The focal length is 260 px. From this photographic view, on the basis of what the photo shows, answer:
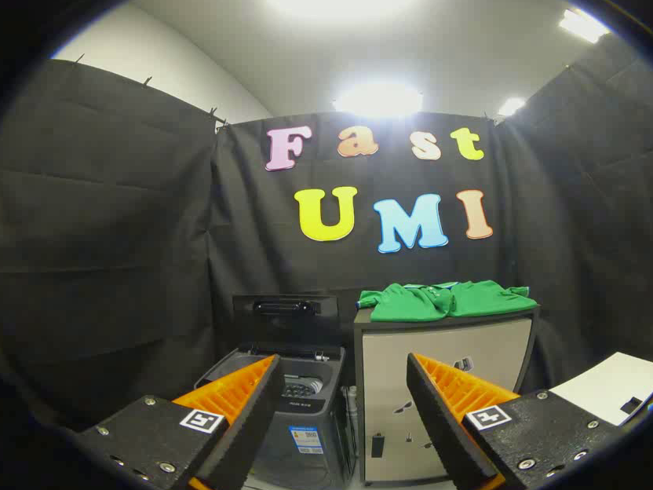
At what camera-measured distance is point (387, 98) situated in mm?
2564

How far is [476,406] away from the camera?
7.2 centimetres

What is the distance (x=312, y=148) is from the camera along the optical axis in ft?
4.482

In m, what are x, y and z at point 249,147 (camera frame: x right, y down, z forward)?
(-0.449, -0.643, 1.338)

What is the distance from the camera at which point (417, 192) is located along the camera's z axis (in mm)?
1252

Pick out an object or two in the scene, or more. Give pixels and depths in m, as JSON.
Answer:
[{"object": "cabinet", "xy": [392, 393], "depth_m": 0.421}, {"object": "washing machine", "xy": [302, 420], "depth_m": 0.425}, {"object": "green clothes", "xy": [448, 301], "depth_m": 0.426}]

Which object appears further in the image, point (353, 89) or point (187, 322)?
point (353, 89)

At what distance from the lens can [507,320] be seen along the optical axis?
0.373 meters

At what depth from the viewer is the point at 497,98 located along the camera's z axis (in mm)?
2111

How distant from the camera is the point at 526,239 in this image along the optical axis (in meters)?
1.009

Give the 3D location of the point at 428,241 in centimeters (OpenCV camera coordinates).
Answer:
(50.4, -2.2, 119.9)

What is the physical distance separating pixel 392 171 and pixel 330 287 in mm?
765

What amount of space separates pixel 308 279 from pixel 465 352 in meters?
0.935

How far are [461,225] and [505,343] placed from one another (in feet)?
3.075

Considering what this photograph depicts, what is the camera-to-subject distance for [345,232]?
50.96 inches

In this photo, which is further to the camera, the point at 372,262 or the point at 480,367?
the point at 372,262

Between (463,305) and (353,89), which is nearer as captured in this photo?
(463,305)

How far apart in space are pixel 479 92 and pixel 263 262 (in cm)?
313.3
